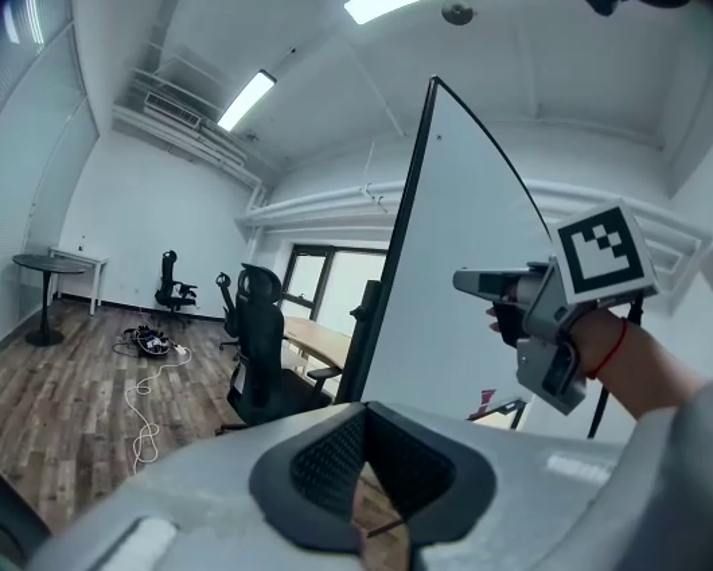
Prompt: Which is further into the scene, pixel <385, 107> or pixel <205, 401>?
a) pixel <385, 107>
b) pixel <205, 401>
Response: a)

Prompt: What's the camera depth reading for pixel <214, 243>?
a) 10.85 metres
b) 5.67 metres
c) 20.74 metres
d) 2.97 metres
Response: d)

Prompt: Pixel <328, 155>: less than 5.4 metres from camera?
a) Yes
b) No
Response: a)

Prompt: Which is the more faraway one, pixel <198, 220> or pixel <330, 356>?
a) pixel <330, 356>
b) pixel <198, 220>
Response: b)

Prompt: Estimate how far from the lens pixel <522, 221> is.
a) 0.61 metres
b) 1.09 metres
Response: a)

